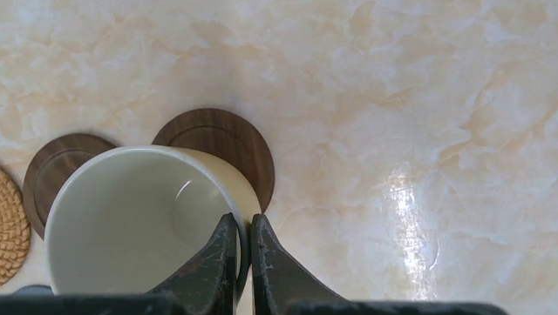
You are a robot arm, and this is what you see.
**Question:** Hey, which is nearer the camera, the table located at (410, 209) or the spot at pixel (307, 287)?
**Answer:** The spot at pixel (307, 287).

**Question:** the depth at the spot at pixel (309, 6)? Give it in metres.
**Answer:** 0.249 m.

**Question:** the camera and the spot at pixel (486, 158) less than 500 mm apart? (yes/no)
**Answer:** Yes.

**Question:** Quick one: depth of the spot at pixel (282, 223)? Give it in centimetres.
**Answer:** 25.7 cm.

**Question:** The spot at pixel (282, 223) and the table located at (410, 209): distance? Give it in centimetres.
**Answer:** 8.5 cm.

